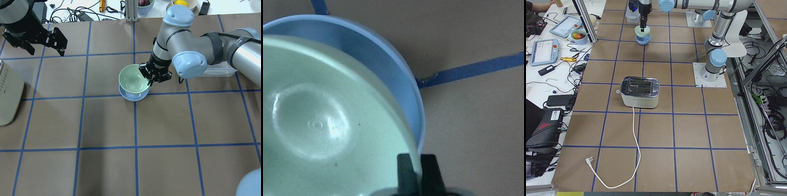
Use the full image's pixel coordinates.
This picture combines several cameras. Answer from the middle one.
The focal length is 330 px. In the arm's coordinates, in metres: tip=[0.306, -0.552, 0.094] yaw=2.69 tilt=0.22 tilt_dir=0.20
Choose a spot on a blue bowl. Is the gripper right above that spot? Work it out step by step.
Blue bowl: at (370, 47)
Going straight down, the gripper lands at: (429, 101)
Gap right in the picture ≈ -0.040 m
Gap up in the picture ≈ 0.047 m
Picture right, in the arm's axes = (cos(yaw), sin(yaw)) = (cos(2.69), sin(2.69)) = (-0.900, 0.436)
Picture up, in the arm's axes = (-sin(yaw), cos(yaw)) = (-0.436, -0.900)
Move = gap right * picture right + gap up * picture up = -0.040 * (-0.900, 0.436) + 0.047 * (-0.436, -0.900) = (0.016, -0.060) m
Target = tip + move = (0.306, -0.552) + (0.016, -0.060) = (0.322, -0.612) m
Distance to move = sqrt(0.016^2 + (-0.060)^2) = 0.062 m
Lined up (within 0.02 m)? 0.062 >= 0.02, so no
